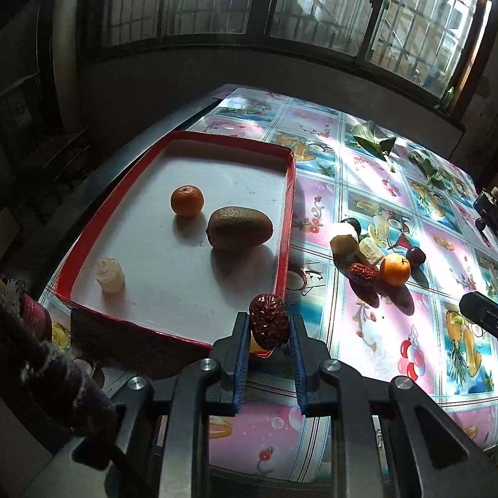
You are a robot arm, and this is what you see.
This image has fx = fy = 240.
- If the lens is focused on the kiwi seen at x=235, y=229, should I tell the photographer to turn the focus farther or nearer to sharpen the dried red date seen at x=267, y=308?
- nearer
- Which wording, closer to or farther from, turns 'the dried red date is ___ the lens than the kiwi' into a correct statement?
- closer to
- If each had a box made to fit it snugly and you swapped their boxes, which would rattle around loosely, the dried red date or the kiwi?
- the dried red date
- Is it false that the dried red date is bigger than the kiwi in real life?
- yes
